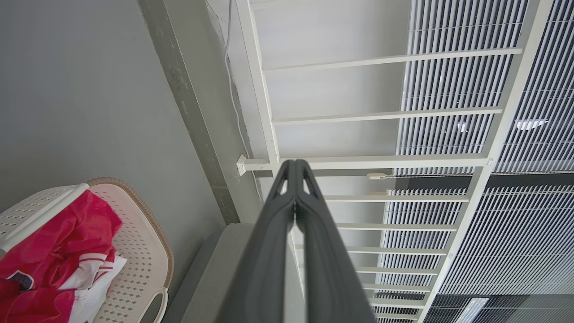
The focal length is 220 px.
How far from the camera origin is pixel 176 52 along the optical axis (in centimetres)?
61.9

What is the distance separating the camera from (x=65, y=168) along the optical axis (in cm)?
39.3

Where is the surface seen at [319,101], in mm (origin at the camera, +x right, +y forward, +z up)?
(157, 1036, 252)

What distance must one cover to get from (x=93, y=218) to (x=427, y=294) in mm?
1674

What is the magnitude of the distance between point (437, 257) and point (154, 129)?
1493 mm

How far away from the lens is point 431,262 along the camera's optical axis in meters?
1.213

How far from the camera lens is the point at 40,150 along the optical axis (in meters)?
0.355

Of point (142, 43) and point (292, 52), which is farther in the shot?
point (292, 52)

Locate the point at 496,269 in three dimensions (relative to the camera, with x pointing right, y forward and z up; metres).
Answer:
(1.241, 1.217, -0.677)

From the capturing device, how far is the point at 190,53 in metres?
0.664

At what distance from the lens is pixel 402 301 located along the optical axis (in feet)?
4.509

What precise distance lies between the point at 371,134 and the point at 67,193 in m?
1.092

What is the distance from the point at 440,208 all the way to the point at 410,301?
761 millimetres

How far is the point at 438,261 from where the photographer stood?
1.181 meters

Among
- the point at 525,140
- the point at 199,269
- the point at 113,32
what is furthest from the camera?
the point at 525,140

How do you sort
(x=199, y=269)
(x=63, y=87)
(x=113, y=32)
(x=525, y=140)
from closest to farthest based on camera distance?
(x=63, y=87)
(x=113, y=32)
(x=199, y=269)
(x=525, y=140)

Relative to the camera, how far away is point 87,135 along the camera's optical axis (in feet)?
1.423

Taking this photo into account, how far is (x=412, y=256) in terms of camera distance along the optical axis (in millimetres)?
1217

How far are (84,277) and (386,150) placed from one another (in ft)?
3.874

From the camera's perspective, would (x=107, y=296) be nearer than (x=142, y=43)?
Yes

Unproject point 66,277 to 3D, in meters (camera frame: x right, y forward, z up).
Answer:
(-0.364, 0.341, -0.204)

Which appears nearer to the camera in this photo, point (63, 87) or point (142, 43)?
point (63, 87)

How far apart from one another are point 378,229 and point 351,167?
1.347ft
